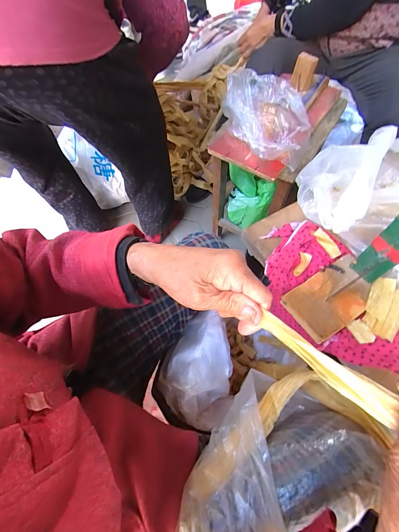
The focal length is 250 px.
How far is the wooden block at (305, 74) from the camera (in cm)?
60.4
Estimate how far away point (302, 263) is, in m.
0.396
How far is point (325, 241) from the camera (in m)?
0.399
